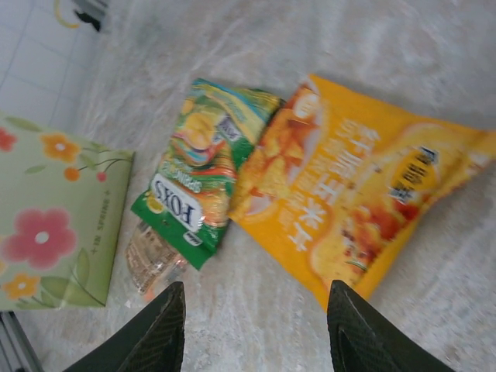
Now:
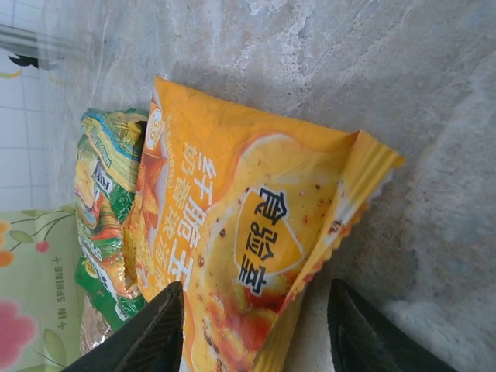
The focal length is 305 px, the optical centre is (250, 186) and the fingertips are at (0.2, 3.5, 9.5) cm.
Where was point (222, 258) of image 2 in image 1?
[375, 184]
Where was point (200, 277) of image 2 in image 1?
[348, 195]
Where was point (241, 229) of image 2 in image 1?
[400, 167]
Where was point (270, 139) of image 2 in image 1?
[430, 125]
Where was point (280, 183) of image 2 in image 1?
[436, 146]
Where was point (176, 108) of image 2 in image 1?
[336, 97]
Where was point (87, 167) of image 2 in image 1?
[211, 119]
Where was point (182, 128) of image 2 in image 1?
[342, 109]
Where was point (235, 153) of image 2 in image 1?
[400, 129]
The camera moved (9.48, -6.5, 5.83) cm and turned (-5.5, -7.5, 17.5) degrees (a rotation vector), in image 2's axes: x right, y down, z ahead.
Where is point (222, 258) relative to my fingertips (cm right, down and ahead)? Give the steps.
Same point in image 1: (375, 184)
Lens distortion: small
Corrected for the turn = (375, 184) rotated by (5.5, 7.5, -17.5) degrees = (414, 107)
Disparity in x = 414 - 222 = 192 px
Pixels from centre = 414 - 250 = 164 px
Depth = (focal length · move right - pixels from centre · move ahead) / disparity = (305 · 9.48 - 164 · 5.83) / 192 = (2891.4 - 956.12) / 192 = 1935.28 / 192 = 10.1 cm
Right of the camera = (x - centre x) · depth / focal length = (222 - 250) · 10.1 / 305 = -0.9 cm
Down from the camera = (y - centre y) · depth / focal length = (258 - 186) · 10.1 / 305 = 2.4 cm
Offset = (right, down, depth) - fingertips = (-0.9, 2.4, 10.1) - (0.2, 3.5, 9.5) = (-1.1, -1.1, 0.6) cm
If I closed now, would that point be between the fingertips? maybe
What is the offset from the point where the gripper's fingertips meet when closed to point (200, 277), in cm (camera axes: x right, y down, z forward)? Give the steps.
Same point in image 1: (348, 195)
Lens distortion: small
Corrected for the turn = (348, 195) rotated by (5.5, 7.5, -17.5) degrees = (388, 128)
Disparity in x = 388 - 200 = 188 px
Pixels from centre = 388 - 250 = 138 px
Depth = (focal length · move right - pixels from centre · move ahead) / disparity = (305 · 9.48 - 138 · 5.83) / 188 = (2891.4 - 804.54) / 188 = 2086.86 / 188 = 11.1 cm
Right of the camera = (x - centre x) · depth / focal length = (200 - 250) · 11.1 / 305 = -1.8 cm
Down from the camera = (y - centre y) · depth / focal length = (277 - 186) · 11.1 / 305 = 3.3 cm
Offset = (right, down, depth) - fingertips = (-1.8, 3.3, 11.1) - (0.2, 3.5, 9.5) = (-2.0, -0.2, 1.6) cm
If I closed now, would that point be between the fingertips? maybe
